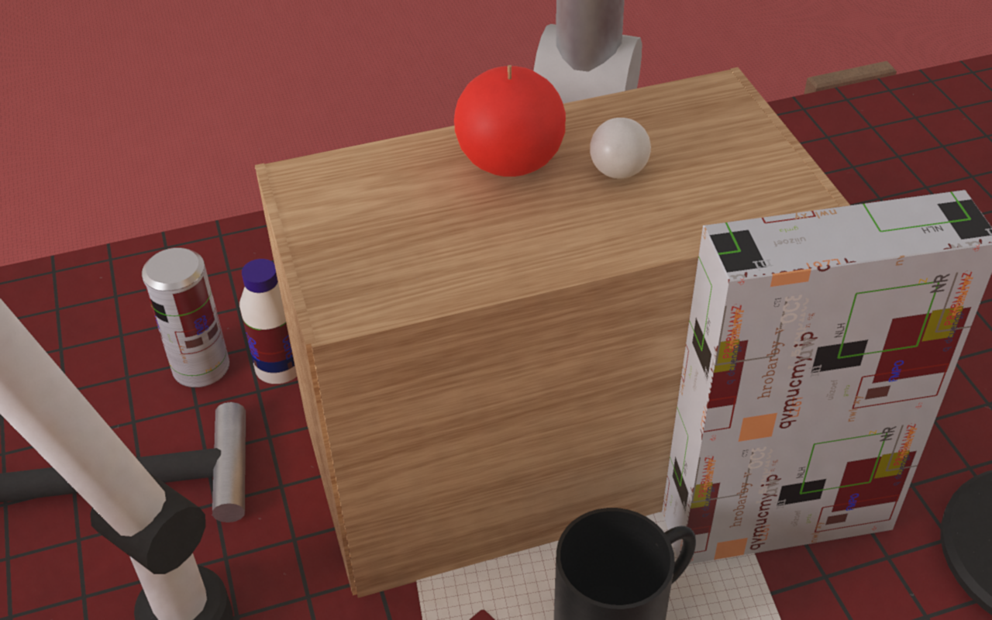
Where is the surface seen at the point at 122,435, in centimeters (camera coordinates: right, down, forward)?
(-33.5, 11.3, 107.6)

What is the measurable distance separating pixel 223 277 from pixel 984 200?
31.78 inches

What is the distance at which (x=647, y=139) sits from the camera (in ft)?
2.75

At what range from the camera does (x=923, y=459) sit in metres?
1.04

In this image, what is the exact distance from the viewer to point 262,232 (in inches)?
49.86

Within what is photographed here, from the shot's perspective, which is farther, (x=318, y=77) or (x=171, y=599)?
(x=318, y=77)

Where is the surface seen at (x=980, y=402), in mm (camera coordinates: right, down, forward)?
(440, 84, 1088)

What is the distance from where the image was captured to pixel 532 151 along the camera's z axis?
821 millimetres

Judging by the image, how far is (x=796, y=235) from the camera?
77.0 centimetres

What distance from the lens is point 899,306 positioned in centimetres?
78.9

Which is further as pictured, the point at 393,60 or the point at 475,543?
the point at 393,60

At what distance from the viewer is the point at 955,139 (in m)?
1.36

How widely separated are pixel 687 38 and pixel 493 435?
8.048ft

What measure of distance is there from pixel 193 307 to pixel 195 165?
183.0 centimetres

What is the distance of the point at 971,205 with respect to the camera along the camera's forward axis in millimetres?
788

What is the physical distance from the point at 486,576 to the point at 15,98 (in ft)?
8.06
